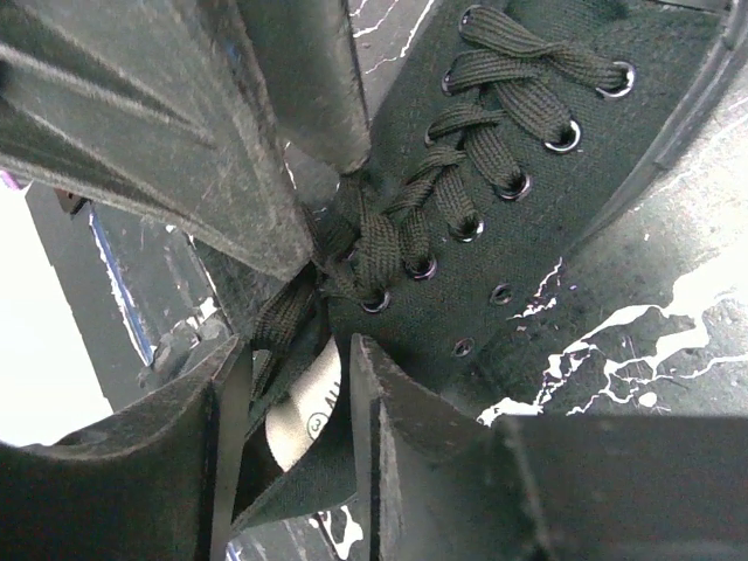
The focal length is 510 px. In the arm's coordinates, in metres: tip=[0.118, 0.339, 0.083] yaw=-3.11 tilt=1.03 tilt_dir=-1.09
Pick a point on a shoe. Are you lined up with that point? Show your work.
Shoe: pixel (552, 98)
Spot straight below the gripper: (317, 342)
Offset right in the image ≈ 0.067 m
Offset up in the image ≈ 0.064 m
Image right, in the arm's axes = (cos(yaw), sin(yaw)) = (cos(-3.11), sin(-3.11)) = (-1.000, -0.032)
Image up, in the arm's axes = (-sin(yaw), cos(yaw)) = (0.032, -1.000)
Move = offset right × image right + offset up × image up = 0.067 × (-1.000, -0.032) + 0.064 × (0.032, -1.000) = (-0.065, -0.066) m
New position = tip + move = (0.118, 0.339) + (-0.065, -0.066) = (0.053, 0.273) m
Distance to move = √((-0.065)² + (-0.066)²) = 0.093 m
Lined up (within 0.02 m)? 0.093 ≥ 0.02, so no
